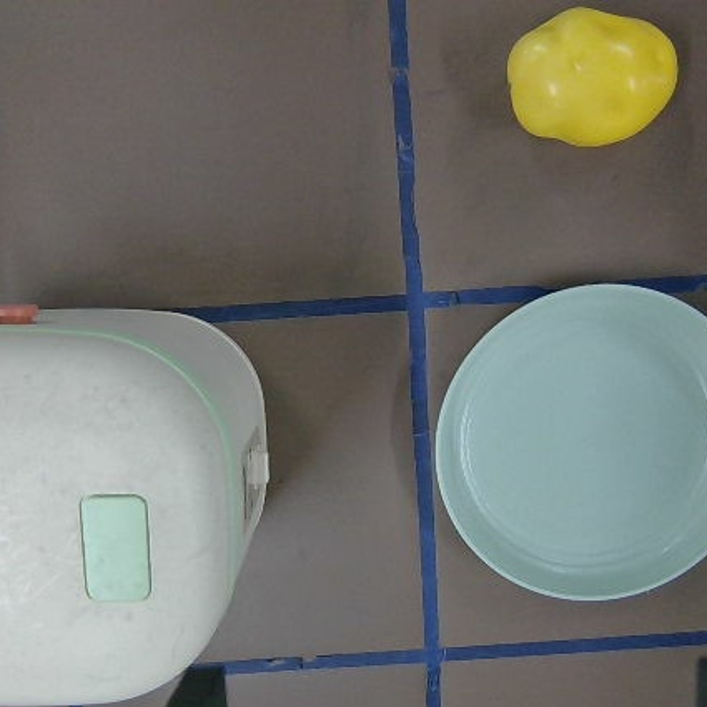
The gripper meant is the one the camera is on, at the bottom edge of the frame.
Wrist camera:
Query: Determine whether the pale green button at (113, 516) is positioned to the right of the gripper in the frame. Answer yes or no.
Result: No
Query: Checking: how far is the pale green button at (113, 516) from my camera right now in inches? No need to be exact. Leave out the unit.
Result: 12
